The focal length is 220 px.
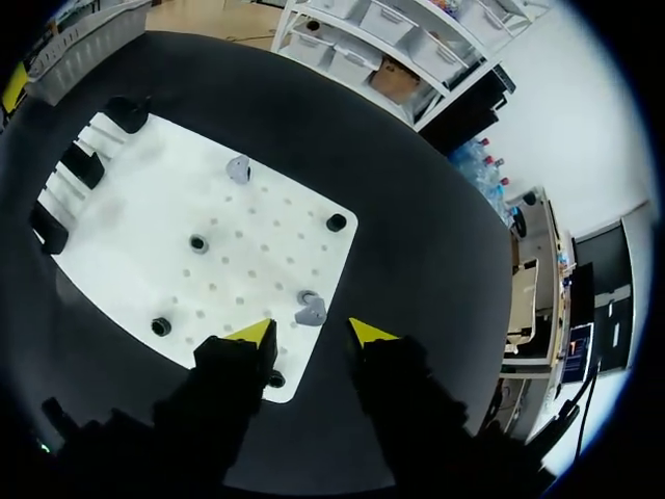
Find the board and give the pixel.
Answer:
[136,224]

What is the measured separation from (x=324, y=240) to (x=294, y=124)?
4.78 inches

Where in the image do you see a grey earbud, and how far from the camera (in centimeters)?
(310, 309), 11.9 centimeters

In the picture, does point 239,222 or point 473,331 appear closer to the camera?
point 239,222

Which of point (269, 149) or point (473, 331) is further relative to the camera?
point (473, 331)

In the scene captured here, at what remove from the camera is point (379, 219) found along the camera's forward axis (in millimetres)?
200

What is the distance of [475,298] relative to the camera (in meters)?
0.237

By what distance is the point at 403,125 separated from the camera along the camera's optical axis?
266 millimetres

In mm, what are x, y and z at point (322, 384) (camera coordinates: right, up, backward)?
(3, -108, -143)

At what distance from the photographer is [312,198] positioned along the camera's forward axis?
0.171 meters

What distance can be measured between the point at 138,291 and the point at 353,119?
268 mm

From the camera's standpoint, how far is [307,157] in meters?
0.188

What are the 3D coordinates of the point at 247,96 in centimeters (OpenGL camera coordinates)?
(-7.4, 15.2, -18.3)

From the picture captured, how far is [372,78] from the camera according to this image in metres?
1.211

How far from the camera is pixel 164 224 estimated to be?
0.406 ft

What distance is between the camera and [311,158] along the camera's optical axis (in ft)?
0.621

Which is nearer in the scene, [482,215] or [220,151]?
[220,151]

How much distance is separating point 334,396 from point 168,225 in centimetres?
17.7

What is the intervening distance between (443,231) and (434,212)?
0.025 meters
